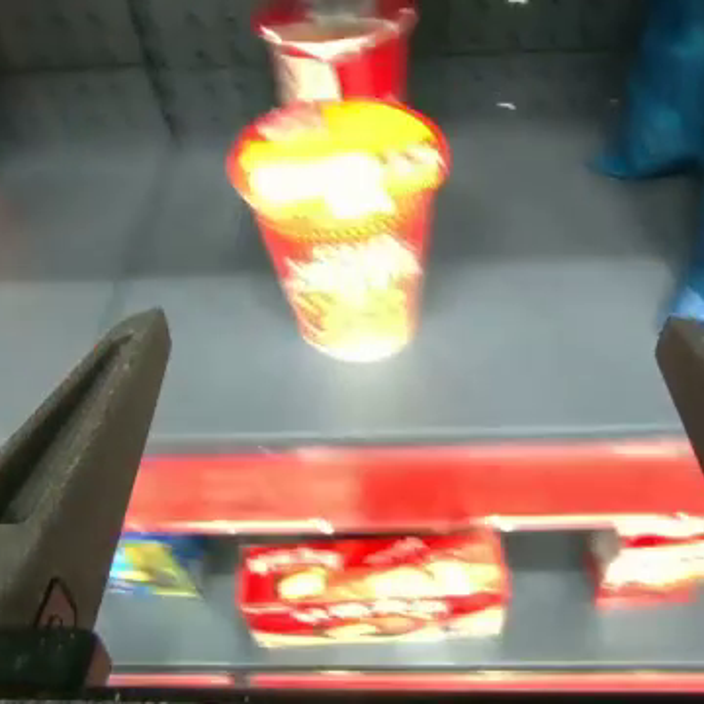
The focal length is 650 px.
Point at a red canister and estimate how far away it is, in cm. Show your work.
Pixel: (339, 40)
Opposite edges: (272, 51), (407, 51)
Size in the image = 407 - 272 = 135 px
True size ≈ 8.7 cm
Depth = focal length · true size / size in the image = 650 · 8.7 / 135 = 41.9 cm
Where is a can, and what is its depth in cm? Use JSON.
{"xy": [339, 165], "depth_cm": 28.7}
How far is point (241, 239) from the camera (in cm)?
42.3
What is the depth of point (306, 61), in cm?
40.1
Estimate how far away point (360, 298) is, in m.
0.311
